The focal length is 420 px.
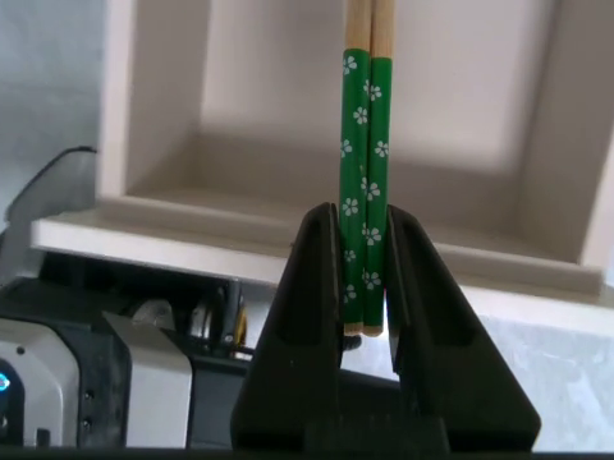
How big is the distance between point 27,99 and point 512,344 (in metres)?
1.090

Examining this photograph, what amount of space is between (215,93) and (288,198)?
128mm

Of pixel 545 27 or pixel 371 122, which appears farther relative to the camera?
pixel 545 27

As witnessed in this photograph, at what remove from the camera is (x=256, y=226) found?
0.977ft

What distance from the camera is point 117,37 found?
0.946 ft

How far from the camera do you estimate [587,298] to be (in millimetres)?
264

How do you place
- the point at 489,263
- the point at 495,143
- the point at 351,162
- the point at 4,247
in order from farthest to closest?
1. the point at 4,247
2. the point at 495,143
3. the point at 489,263
4. the point at 351,162

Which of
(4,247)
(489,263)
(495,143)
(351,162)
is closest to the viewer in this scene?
(351,162)

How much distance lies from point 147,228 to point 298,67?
23.0 centimetres

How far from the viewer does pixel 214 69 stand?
421 mm

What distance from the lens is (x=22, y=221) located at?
2.048 feet

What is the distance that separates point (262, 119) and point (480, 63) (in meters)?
0.225

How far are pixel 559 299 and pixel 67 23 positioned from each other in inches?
36.81

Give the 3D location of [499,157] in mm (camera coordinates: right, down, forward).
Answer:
(193, -72, 409)

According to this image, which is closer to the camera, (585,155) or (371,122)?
(371,122)

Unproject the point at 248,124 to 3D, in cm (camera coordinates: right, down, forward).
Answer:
(-5.9, -10.8, 43.1)

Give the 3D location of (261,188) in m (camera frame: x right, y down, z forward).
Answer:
(-0.046, -0.043, 0.435)

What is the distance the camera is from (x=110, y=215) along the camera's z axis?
0.307 metres

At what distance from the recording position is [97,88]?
831 millimetres

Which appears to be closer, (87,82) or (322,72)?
(322,72)

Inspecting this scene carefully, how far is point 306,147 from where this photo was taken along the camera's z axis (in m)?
0.430

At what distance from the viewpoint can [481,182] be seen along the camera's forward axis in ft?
1.358

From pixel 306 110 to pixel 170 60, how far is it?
0.137m
